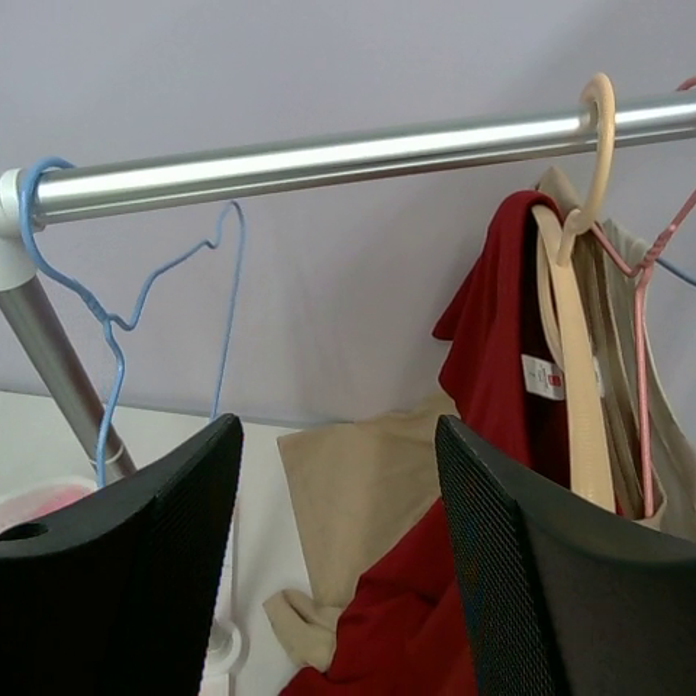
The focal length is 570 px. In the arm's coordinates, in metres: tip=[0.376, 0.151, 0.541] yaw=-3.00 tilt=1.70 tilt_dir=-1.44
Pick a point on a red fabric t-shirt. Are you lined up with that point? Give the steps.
Red fabric t-shirt: pixel (400, 630)
Going straight down, the gripper lands: below the picture
Offset right in the picture ≈ 0.014 m
Offset up in the picture ≈ 0.090 m
Picture right, in the arm's axes = (cos(yaw), sin(yaw)) = (cos(-3.00), sin(-3.00)) = (-0.990, -0.141)
Picture up, in the arm's axes = (-sin(yaw), cos(yaw)) = (0.141, -0.990)
Move = offset right × picture right + offset up × picture up = 0.014 × (-0.990, -0.141) + 0.090 × (0.141, -0.990) = (-0.001, -0.091) m
Target = tip + move = (0.376, 0.151) + (-0.001, -0.091) = (0.375, 0.060) m
Length of the move = √((-0.001)² + (-0.091)²) = 0.091 m
Lined up (within 0.02 m)? 0.091 ≥ 0.02, so no
